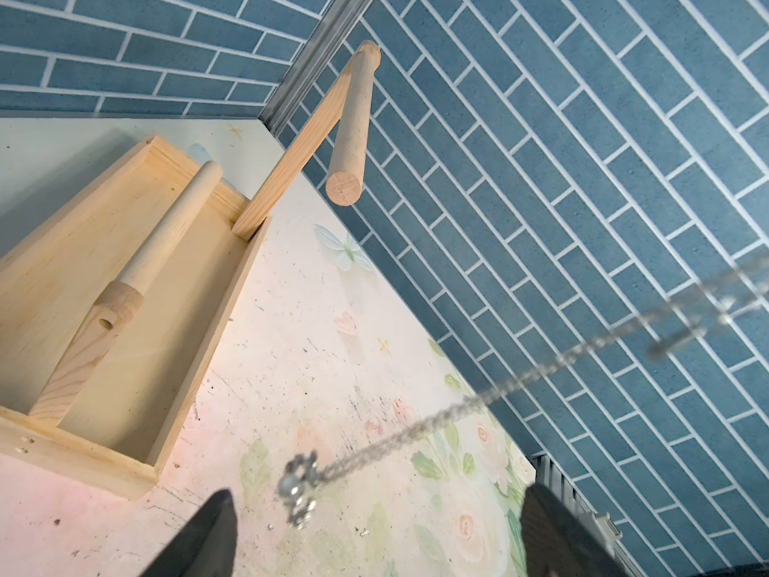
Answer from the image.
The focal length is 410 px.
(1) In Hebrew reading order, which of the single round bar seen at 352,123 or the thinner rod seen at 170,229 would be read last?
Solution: The thinner rod
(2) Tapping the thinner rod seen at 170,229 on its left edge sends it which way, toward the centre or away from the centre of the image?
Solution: Toward the centre
